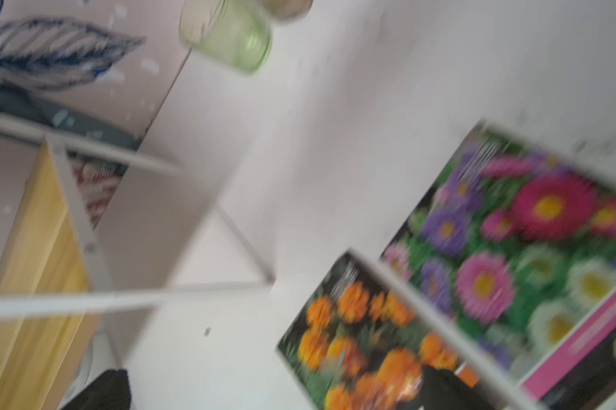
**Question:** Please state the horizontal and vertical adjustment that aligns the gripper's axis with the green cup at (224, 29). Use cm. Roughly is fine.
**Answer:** left: 5 cm, then up: 10 cm

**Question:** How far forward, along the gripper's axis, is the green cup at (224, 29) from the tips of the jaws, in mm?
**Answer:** approximately 278 mm

